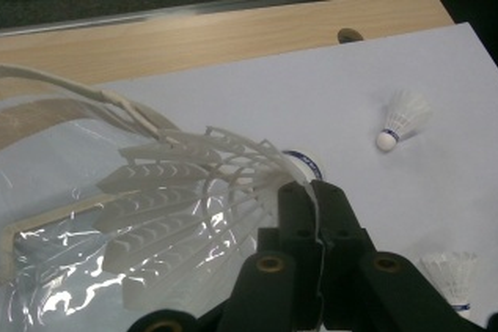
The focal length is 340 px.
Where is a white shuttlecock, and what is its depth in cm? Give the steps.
Position in the image: (409, 112)
Edge pixels: (377, 140), (421, 96)
Apparent span = √((421 - 377)² + (140 - 96)²) = 62 px
True span ≈ 8.2 cm
Distance = focal length × true span / apparent span = 340 × 8.2 / 62 = 45.0 cm
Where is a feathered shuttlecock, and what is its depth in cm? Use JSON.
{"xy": [448, 268], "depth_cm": 38.7}
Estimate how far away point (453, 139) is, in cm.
51.6
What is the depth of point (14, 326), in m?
0.299
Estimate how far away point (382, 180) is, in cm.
45.6
